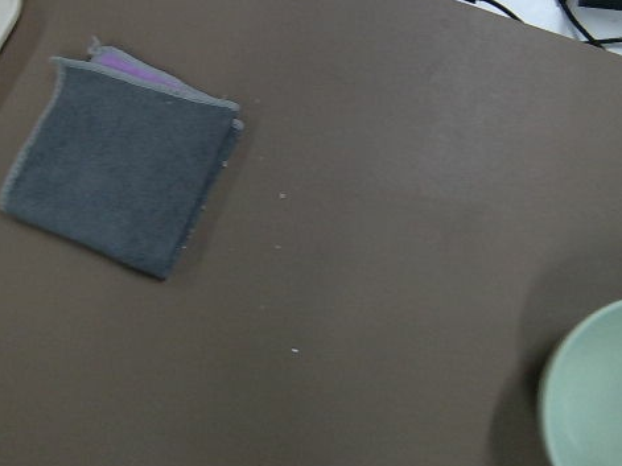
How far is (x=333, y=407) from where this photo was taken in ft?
1.275

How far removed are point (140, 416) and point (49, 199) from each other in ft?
0.496

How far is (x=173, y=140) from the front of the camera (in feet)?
1.333

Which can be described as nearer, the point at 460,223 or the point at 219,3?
the point at 460,223

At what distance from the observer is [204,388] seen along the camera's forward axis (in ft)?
1.282

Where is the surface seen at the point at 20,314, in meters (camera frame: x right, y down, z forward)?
(-0.188, 0.053, 0.399)

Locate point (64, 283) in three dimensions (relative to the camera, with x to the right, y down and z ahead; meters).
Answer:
(-0.161, 0.033, 0.402)

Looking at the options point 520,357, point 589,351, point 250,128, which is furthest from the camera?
point 250,128

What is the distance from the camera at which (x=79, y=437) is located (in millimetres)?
387

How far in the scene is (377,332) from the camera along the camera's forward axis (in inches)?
15.56

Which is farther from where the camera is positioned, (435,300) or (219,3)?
(219,3)

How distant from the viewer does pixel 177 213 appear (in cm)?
39.8

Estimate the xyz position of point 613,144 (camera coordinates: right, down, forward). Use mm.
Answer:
(206, -60, 413)

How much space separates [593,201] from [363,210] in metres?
0.154

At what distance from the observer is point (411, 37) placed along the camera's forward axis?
0.426 meters

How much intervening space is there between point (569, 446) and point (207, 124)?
0.299 meters

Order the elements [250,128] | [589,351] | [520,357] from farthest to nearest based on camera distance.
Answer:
[250,128], [520,357], [589,351]

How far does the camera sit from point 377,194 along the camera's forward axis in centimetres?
40.9

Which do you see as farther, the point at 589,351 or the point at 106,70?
the point at 106,70

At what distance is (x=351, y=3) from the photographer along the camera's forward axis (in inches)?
16.95

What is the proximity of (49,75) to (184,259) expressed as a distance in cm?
16.3

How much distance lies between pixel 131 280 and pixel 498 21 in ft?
1.020

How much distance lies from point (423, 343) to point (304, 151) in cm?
14.9
